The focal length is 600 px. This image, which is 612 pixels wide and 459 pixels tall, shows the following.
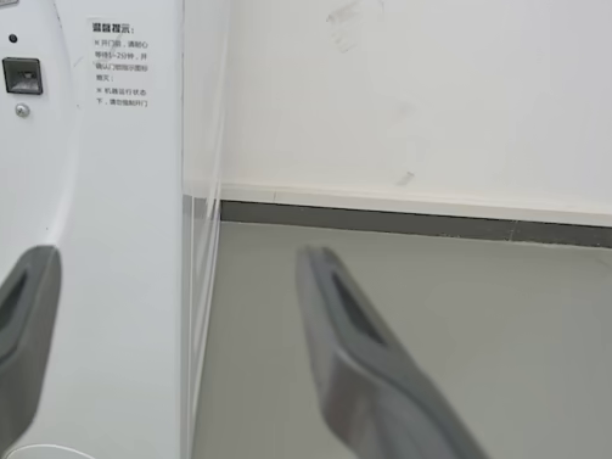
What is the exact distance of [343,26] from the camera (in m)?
0.90

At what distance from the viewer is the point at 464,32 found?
910 mm

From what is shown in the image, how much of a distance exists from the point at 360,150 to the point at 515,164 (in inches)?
9.32

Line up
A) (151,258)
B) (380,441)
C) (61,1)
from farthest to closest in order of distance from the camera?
(151,258)
(61,1)
(380,441)

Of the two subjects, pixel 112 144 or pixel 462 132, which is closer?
pixel 112 144

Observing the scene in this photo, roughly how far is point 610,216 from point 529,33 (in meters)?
0.34

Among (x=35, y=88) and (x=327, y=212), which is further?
(x=327, y=212)

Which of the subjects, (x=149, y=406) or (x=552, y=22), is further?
(x=552, y=22)

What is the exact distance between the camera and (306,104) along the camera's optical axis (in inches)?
37.66

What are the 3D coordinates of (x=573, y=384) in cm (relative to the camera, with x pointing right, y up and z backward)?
(33.5, -19.8, -85.5)

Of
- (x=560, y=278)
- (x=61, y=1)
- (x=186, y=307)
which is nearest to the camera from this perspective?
(x=61, y=1)

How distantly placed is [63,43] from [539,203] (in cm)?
90.2

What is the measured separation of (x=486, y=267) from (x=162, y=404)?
0.70 m

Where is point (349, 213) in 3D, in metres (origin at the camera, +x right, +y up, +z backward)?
(0.068, 0.028, -1.057)

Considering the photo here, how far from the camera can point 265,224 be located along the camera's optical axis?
107.2cm

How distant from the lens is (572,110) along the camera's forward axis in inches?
38.61

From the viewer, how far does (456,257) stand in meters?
1.05

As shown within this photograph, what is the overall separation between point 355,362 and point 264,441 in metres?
0.66

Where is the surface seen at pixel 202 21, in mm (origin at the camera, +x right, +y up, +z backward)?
(-67, 137, -388)

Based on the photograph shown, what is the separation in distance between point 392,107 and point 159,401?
2.107 ft

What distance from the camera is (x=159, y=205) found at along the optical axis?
36.1 centimetres

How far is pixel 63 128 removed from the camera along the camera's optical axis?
34.2 centimetres

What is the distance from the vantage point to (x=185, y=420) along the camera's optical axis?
1.683 ft
